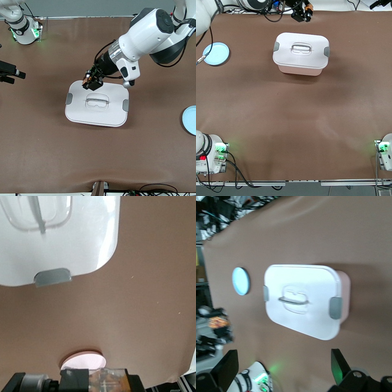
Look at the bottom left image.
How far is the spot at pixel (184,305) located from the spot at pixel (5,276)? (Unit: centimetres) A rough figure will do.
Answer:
About 63 centimeters.
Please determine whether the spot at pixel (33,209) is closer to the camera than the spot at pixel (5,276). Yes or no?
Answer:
Yes.
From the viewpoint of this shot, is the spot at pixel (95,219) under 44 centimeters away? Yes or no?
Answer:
Yes.
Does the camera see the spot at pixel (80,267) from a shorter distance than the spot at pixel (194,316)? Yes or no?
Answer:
Yes.
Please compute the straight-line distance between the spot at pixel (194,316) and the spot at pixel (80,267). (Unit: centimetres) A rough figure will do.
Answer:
About 63 centimeters.
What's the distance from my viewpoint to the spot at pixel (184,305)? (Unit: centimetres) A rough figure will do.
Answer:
About 82 centimeters.
